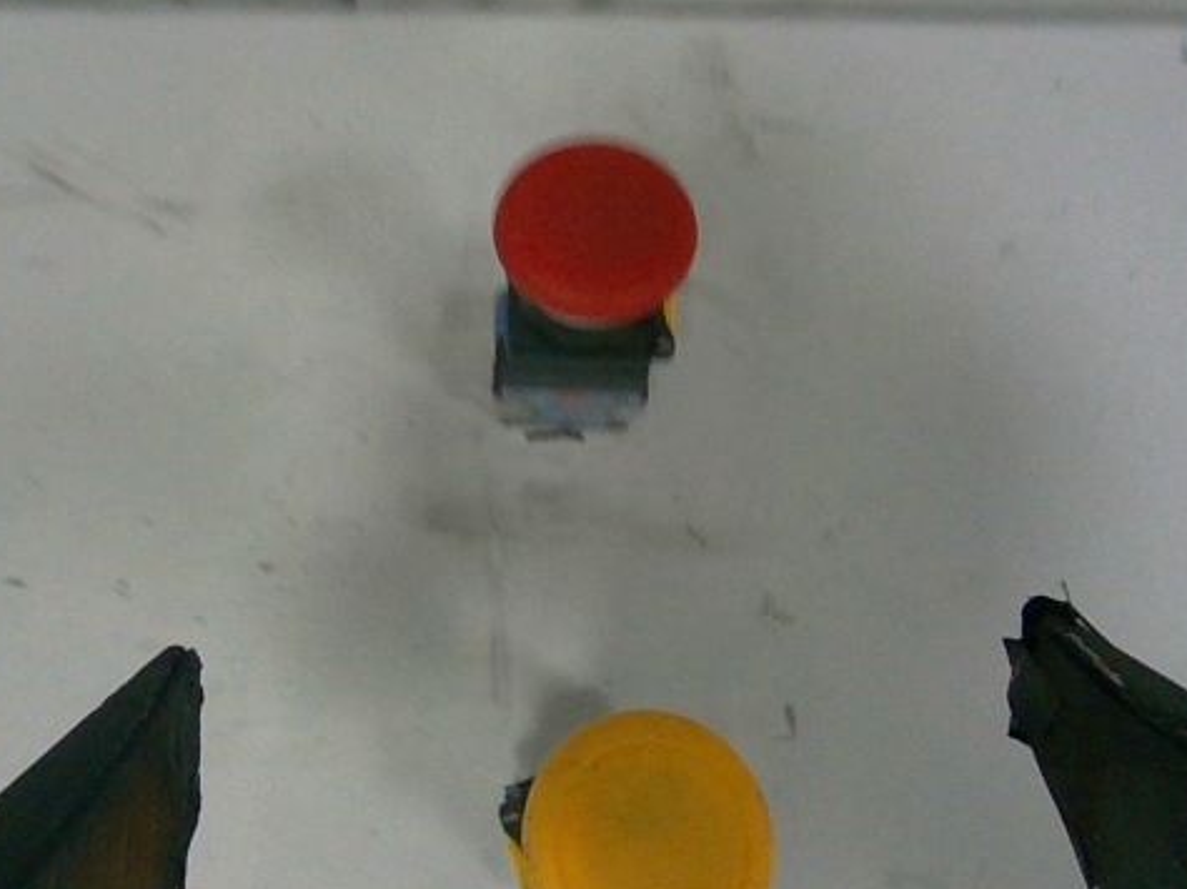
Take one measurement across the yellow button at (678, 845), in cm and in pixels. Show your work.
Actual size ≈ 3.7 cm
Opposite edges: (524, 845), (772, 845)
Apparent size = 772 − 524 = 248 px
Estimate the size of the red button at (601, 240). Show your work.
Actual size ≈ 3.7 cm
Opposite edges: (526, 164), (662, 301)
Apparent size = √((662 − 526)² + (301 − 164)²) = 193 px
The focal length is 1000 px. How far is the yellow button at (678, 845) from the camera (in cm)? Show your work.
Depth = focal length × actual size ÷ apparent size = 1000 × 3.7 ÷ 248 = 14.9 cm
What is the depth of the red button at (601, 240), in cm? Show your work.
Depth = focal length × actual size ÷ apparent size = 1000 × 3.7 ÷ 193 = 19.2 cm
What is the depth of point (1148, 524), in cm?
24.4
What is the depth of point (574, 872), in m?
0.147
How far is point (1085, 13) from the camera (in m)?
0.292
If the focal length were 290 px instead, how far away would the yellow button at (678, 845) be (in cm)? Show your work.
Depth = focal length × actual size ÷ apparent size = 290 × 3.7 ÷ 248 = 4.3 cm
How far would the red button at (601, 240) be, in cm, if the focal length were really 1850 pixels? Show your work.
Depth = focal length × actual size ÷ apparent size = 1850 × 3.7 ÷ 193 = 35.5 cm
